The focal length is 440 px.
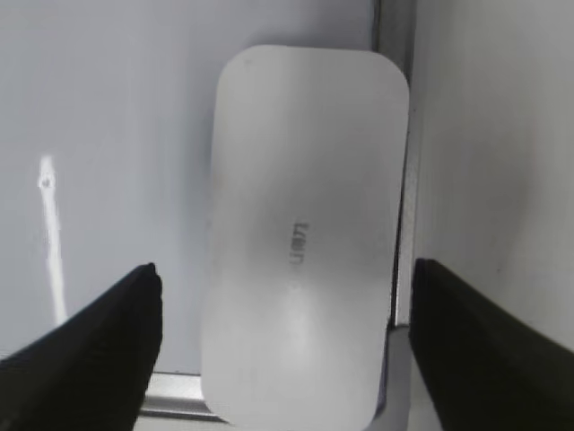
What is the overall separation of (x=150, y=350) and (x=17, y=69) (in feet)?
0.44

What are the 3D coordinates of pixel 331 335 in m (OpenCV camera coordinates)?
(0.015, 0.048, 0.156)

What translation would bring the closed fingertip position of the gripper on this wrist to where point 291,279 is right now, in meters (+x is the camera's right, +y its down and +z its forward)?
(0.002, 0.003, 0.034)

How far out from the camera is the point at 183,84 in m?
0.17

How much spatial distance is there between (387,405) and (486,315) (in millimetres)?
104

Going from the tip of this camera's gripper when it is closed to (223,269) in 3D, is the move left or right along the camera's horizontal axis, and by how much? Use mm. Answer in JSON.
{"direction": "left", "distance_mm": 22}

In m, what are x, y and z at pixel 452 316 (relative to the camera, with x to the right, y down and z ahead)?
(0.036, 0.026, 0.096)

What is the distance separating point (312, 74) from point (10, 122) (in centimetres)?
12.6

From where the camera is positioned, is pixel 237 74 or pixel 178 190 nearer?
pixel 237 74

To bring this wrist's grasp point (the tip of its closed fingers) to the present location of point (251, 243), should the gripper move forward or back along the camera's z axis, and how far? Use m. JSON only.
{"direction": "forward", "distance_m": 0.034}

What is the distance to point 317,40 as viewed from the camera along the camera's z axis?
16.3 cm

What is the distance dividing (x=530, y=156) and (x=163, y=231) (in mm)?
147

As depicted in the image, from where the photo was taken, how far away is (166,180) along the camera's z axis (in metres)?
0.18

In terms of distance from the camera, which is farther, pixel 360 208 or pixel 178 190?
pixel 178 190

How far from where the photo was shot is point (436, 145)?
0.17 m

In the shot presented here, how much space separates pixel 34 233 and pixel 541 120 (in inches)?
8.20

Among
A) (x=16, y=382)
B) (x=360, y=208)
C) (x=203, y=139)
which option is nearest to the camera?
(x=16, y=382)

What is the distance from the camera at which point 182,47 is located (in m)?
0.17

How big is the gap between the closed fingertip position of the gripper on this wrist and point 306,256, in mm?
34

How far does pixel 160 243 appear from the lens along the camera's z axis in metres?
0.18

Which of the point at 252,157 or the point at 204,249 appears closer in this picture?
the point at 252,157

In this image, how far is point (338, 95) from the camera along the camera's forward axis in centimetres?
15.0

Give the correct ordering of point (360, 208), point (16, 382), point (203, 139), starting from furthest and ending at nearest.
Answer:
point (203, 139) > point (360, 208) > point (16, 382)

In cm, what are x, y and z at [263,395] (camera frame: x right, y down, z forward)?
(-0.9, 7.2, 16.2)

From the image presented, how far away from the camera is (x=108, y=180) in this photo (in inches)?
7.12

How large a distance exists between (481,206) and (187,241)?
11.8 centimetres

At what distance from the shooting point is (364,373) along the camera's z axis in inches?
6.17
